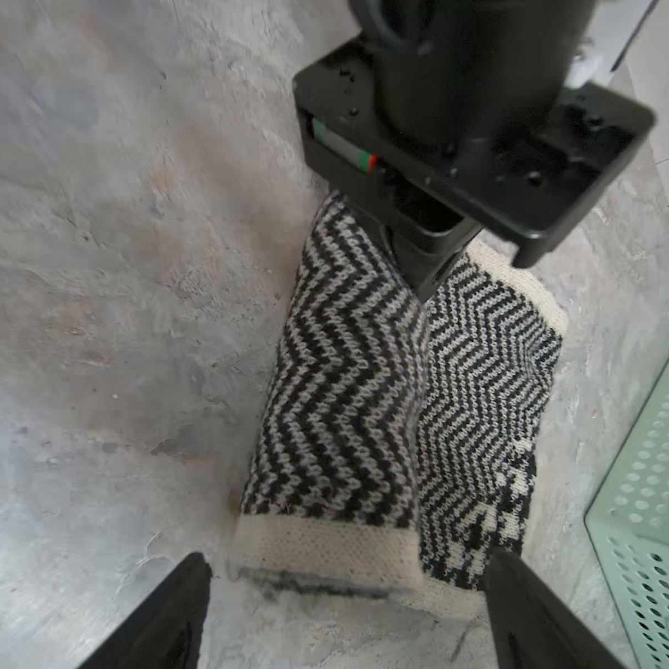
Along where the gripper points, the separation between its tips and the cream hem at <327, 542> is 0.019m.
Measured sideways from the fingers, the position of the cream hem at <327, 542> is 0.010m to the left.
